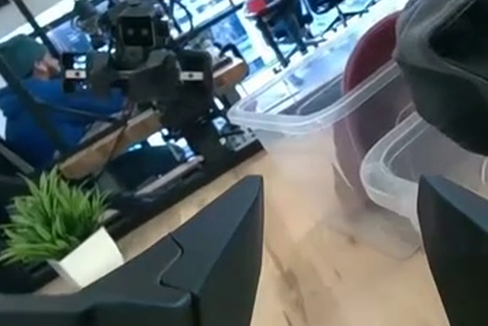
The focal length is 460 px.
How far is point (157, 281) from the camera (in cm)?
6.1
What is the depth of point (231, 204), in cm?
8.8
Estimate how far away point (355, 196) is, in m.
0.38
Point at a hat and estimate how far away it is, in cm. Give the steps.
Location: (20, 51)
Endpoints: (9, 40), (35, 66)
Apparent span = sqrt((35 - 9)**2 + (66 - 40)**2) = 37 px
Actual span ~ 16.4 cm
Distance from the camera = focal length * actual span / apparent span = 460 * 16.4 / 37 = 203.9 cm
